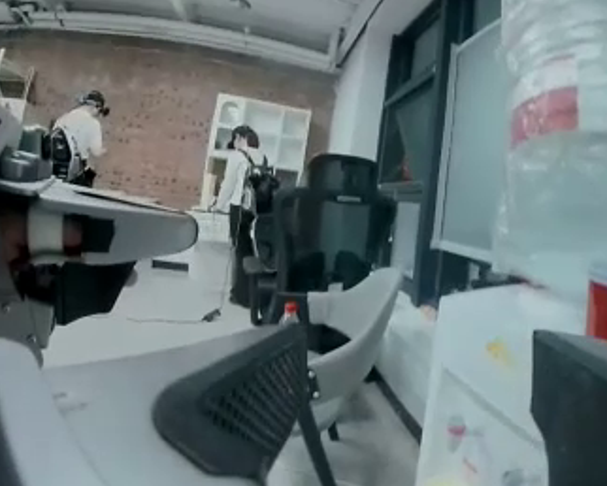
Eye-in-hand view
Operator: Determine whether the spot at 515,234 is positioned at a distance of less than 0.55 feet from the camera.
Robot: No.
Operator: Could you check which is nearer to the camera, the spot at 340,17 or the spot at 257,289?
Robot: The spot at 257,289.
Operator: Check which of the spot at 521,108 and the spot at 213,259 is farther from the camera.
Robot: The spot at 213,259.
